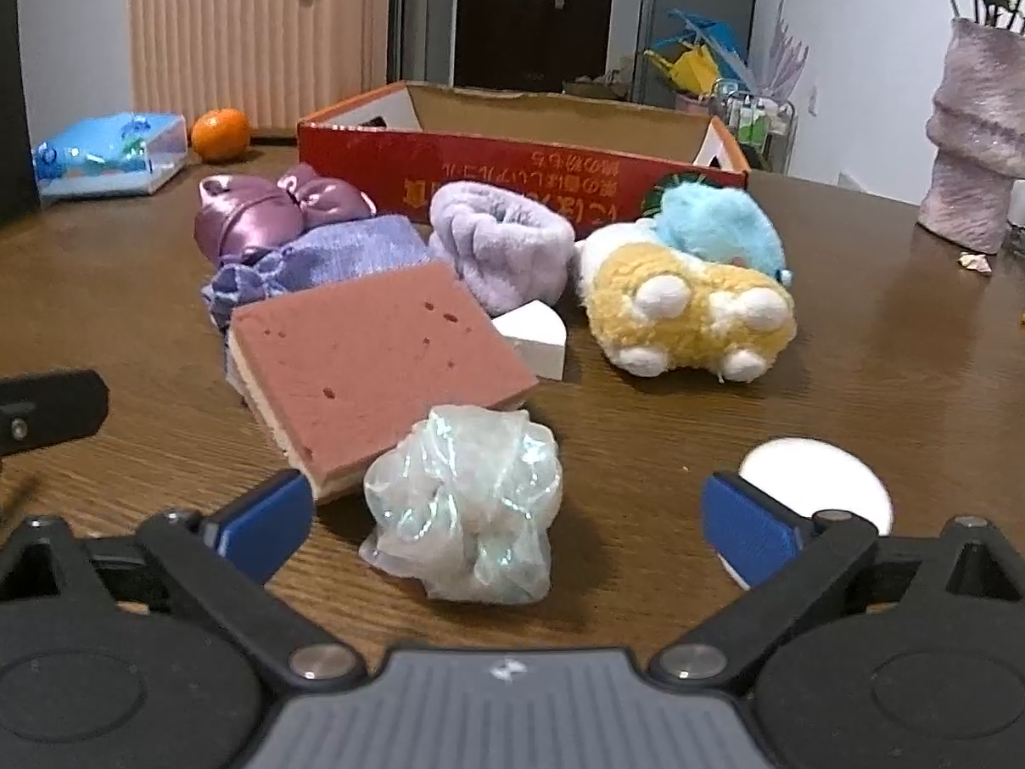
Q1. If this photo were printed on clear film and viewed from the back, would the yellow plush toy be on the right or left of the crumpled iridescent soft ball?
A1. Left

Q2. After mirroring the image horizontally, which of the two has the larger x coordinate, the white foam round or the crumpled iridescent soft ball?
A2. The crumpled iridescent soft ball

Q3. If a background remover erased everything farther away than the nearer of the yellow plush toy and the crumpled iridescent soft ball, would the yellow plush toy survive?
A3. No

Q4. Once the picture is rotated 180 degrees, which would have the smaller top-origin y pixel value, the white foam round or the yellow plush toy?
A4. The white foam round

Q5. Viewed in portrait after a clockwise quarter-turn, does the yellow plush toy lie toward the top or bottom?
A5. Bottom

